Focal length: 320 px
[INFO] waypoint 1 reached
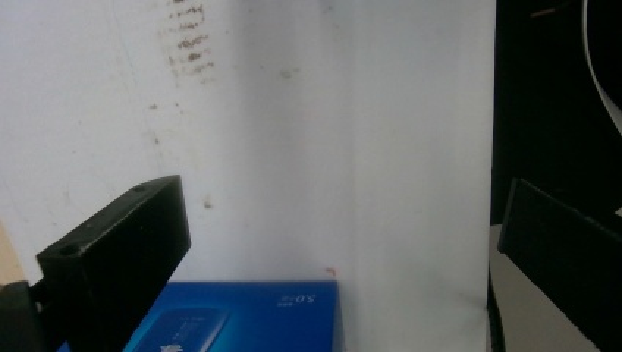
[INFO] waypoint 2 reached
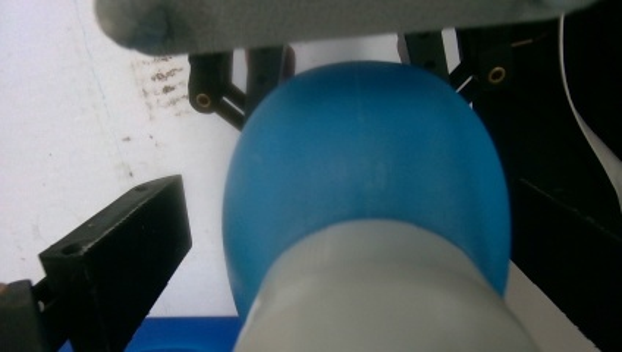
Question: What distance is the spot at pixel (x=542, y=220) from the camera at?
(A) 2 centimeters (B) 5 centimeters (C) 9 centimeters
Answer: C

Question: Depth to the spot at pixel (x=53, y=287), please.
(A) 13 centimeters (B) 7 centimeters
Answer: B

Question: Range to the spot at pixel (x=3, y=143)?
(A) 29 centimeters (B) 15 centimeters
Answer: A

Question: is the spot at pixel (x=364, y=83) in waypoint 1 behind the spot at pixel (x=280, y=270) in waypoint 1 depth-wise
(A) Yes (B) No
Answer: B

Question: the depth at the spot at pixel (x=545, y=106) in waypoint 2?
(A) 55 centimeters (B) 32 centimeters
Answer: B

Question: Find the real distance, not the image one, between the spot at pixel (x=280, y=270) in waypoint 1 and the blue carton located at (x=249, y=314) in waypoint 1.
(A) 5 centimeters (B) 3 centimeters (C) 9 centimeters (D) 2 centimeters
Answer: A

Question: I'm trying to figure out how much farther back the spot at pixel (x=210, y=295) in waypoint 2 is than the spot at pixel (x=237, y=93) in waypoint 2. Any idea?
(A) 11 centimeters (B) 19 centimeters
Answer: B

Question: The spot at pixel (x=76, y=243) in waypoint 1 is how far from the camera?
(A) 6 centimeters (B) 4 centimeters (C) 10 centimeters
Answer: A

